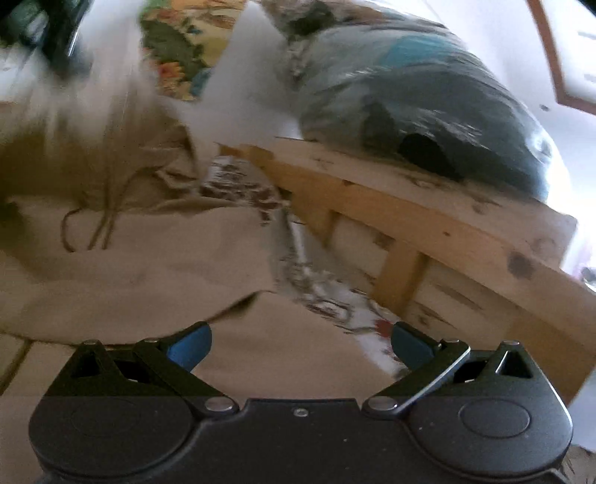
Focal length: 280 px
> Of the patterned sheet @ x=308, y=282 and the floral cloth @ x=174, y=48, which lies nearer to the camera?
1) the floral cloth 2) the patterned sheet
2
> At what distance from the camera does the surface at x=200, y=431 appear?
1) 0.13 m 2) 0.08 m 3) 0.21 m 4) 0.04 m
4
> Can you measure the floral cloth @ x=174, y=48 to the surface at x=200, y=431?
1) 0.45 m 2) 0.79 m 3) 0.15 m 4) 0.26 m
2
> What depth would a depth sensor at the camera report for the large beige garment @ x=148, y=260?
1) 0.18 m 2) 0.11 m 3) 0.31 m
3
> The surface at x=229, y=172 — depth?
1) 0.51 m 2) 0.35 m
1
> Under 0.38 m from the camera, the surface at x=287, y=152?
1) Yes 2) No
2
